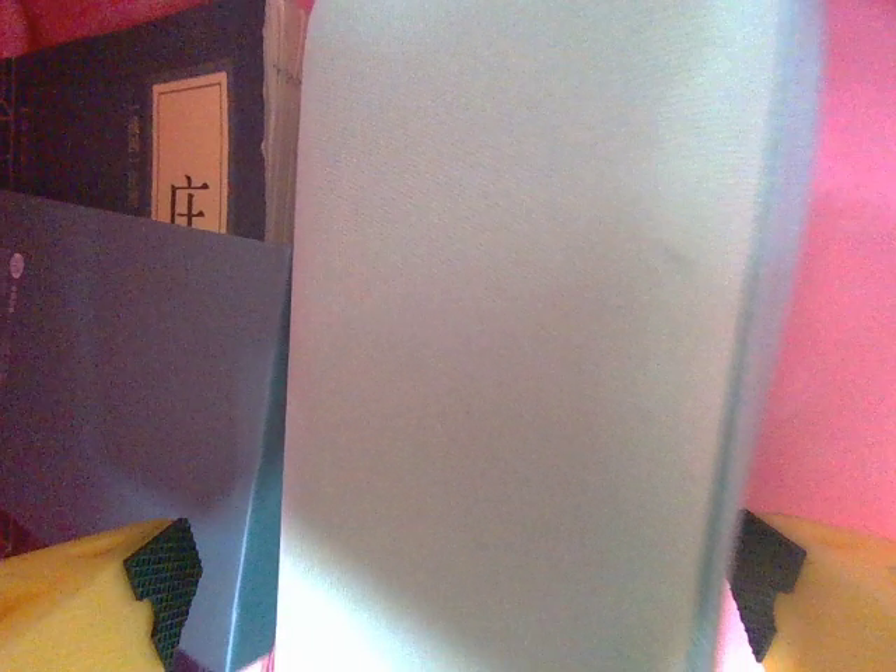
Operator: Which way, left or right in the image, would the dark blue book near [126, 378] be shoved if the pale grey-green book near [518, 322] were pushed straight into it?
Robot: left
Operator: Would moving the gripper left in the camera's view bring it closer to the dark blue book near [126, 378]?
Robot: yes
